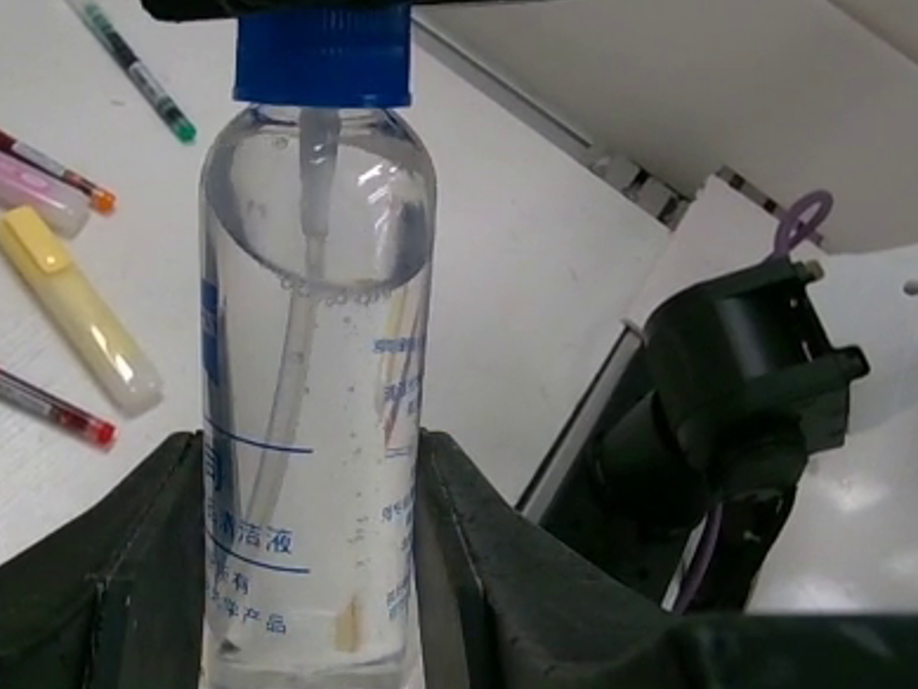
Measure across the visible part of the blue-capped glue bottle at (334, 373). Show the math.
Physical size ≈ 3.0 cm
Opposite edges: (206, 373), (421, 373)
Size in the image = 421 - 206 = 215 px
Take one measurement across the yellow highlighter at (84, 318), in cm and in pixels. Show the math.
Physical size ≈ 11.9 cm
Opposite edges: (6, 212), (151, 408)
Size in the image = √((151 - 6)² + (408 - 212)²) = 244 px
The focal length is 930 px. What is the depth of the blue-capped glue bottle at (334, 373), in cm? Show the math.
Depth = focal length × physical size / size in the image = 930 × 3.0 / 215 = 13.0 cm
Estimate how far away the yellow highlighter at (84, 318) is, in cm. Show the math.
Depth = focal length × physical size / size in the image = 930 × 11.9 / 244 = 45.4 cm
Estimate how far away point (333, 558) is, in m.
0.130
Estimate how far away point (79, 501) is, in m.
0.392
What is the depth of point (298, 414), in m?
0.125
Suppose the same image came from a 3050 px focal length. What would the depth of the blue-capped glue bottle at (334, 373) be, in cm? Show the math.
Depth = focal length × physical size / size in the image = 3050 × 3.0 / 215 = 42.6 cm
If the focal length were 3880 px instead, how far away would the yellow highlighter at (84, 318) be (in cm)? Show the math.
Depth = focal length × physical size / size in the image = 3880 × 11.9 / 244 = 189.2 cm
